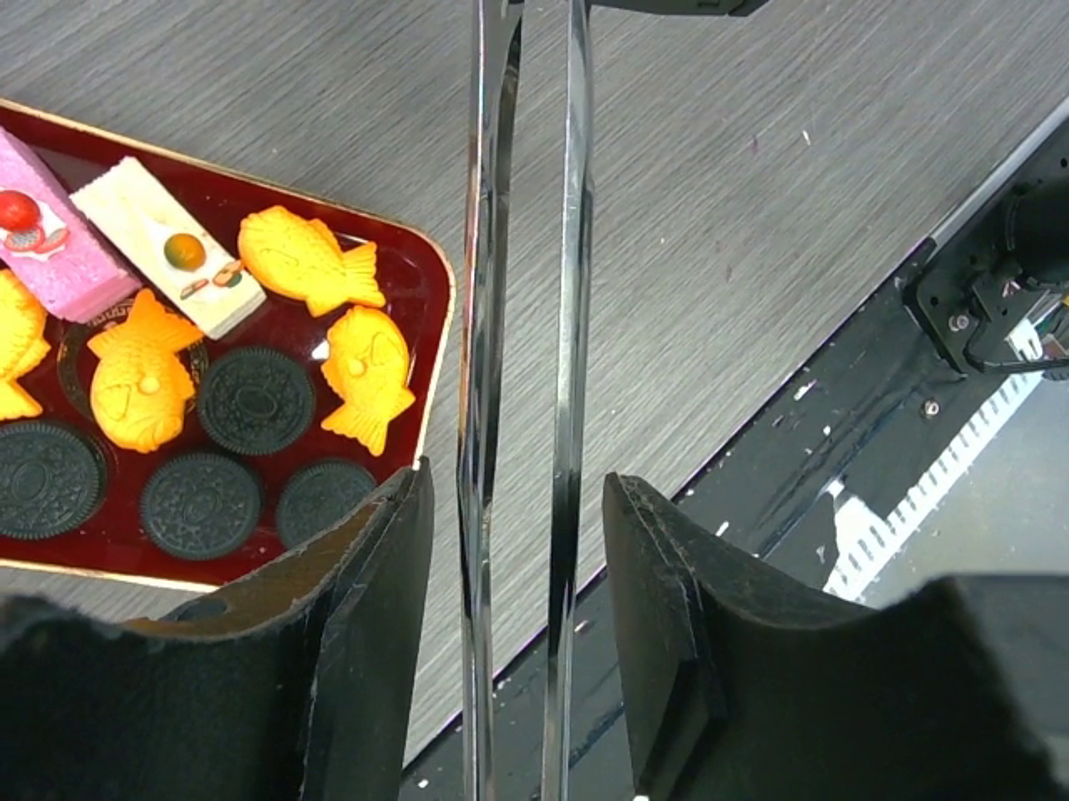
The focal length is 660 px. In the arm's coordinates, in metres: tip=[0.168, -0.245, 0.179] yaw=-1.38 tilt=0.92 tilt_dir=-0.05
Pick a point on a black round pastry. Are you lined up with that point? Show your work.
Black round pastry: at (258, 396)
Going straight down, the gripper lands at: (425, 447)
Error right in the image ≈ -0.069 m
Error up in the image ≈ 0.022 m
Image right, in the arm's axes = (cos(yaw), sin(yaw)) = (cos(-1.38), sin(-1.38)) = (0.190, -0.982)
Image up, in the arm's axes = (-sin(yaw), cos(yaw)) = (0.982, 0.190)
Move = error right × image right + error up × image up = -0.069 × (0.190, -0.982) + 0.022 × (0.982, 0.190) = (0.008, 0.072) m
Goal = tip + move = (0.168, -0.245) + (0.008, 0.072) = (0.176, -0.173) m
Distance to move = √(0.008² + 0.072²) = 0.072 m
Lined up (within 0.02 m)? 0.072 ≥ 0.02, so no
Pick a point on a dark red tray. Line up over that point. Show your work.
Dark red tray: at (112, 546)
Going straight down, the gripper lands at: (425, 447)
Error right in the image ≈ -0.125 m
Error up in the image ≈ -0.039 m
Image right, in the arm's axes = (cos(yaw), sin(yaw)) = (cos(-1.38), sin(-1.38)) = (0.190, -0.982)
Image up, in the arm's axes = (-sin(yaw), cos(yaw)) = (0.982, 0.190)
Move = error right × image right + error up × image up = -0.125 × (0.190, -0.982) + (-0.039) × (0.982, 0.190) = (-0.062, 0.115) m
Goal = tip + move = (0.168, -0.245) + (-0.062, 0.115) = (0.106, -0.130) m
Distance to move = √((-0.062)² + 0.115²) = 0.131 m
Lined up before the move (within 0.02 m)? 0.131 ≥ 0.02, so no
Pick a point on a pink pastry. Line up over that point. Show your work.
Pink pastry: at (50, 249)
Going straight down, the gripper lands at: (425, 447)
Error right in the image ≈ -0.133 m
Error up in the image ≈ 0.071 m
Image right, in the arm's axes = (cos(yaw), sin(yaw)) = (cos(-1.38), sin(-1.38)) = (0.190, -0.982)
Image up, in the arm's axes = (-sin(yaw), cos(yaw)) = (0.982, 0.190)
Move = error right × image right + error up × image up = -0.133 × (0.190, -0.982) + 0.071 × (0.982, 0.190) = (0.044, 0.144) m
Goal = tip + move = (0.168, -0.245) + (0.044, 0.144) = (0.212, -0.101) m
Distance to move = √(0.044² + 0.144²) = 0.151 m
Lined up before the move (within 0.02 m)? 0.151 ≥ 0.02, so no
